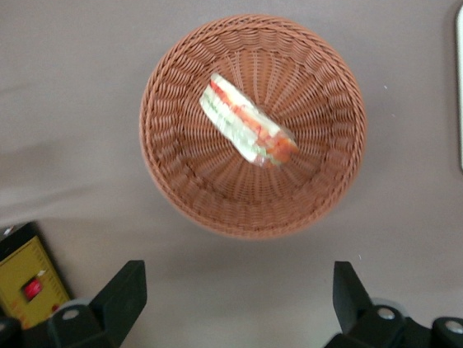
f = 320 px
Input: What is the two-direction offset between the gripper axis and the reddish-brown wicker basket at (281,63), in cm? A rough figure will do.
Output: It's 3 cm right and 14 cm up in the gripper's frame.
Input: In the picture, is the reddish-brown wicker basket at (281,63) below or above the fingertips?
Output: In the picture, the reddish-brown wicker basket at (281,63) is above the fingertips.
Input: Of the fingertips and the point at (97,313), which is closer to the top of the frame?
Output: The fingertips are nearer the top of the frame than the point at (97,313).
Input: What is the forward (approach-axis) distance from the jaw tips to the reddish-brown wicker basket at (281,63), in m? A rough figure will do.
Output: 0.29 m in the pointing direction.
